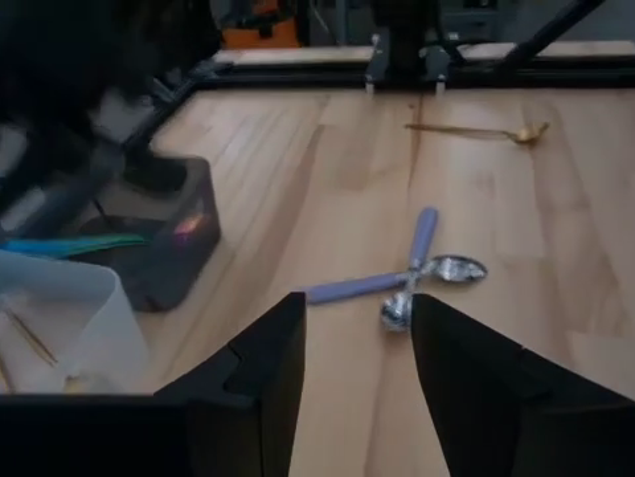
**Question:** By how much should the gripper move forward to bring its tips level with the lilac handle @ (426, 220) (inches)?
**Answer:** The lilac handle @ (426, 220): 12 in.

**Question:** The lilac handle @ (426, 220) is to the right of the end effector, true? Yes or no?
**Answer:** yes

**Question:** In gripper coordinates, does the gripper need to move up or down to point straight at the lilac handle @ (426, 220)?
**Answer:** Move down.

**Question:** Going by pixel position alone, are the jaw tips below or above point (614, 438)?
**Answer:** The jaw tips appear above point (614, 438) in the picture.

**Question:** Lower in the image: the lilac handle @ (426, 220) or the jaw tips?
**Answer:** In the image, the jaw tips appear lower than the lilac handle @ (426, 220).

